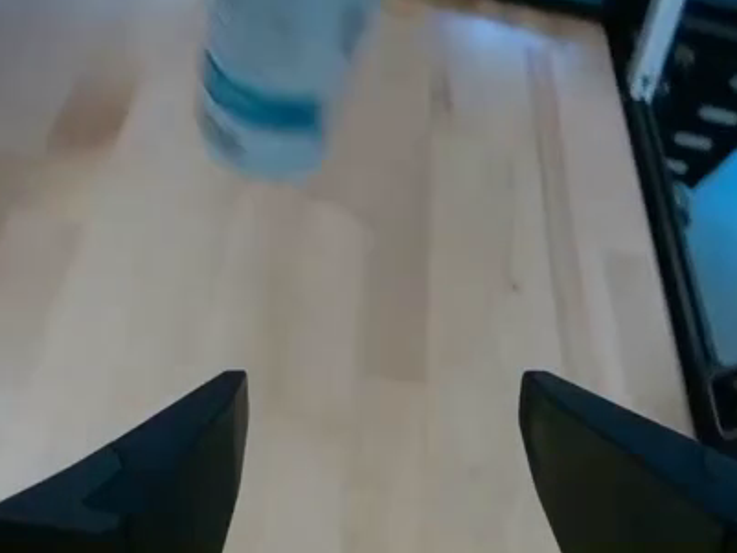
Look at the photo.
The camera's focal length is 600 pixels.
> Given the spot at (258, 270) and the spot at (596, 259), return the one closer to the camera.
the spot at (258, 270)
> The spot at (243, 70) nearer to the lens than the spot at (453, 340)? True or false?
true
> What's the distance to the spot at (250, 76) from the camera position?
about 0.201 m
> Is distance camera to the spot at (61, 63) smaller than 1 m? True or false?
true
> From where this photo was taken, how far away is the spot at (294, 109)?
about 0.213 m
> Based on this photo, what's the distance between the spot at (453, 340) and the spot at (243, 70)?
about 0.249 m
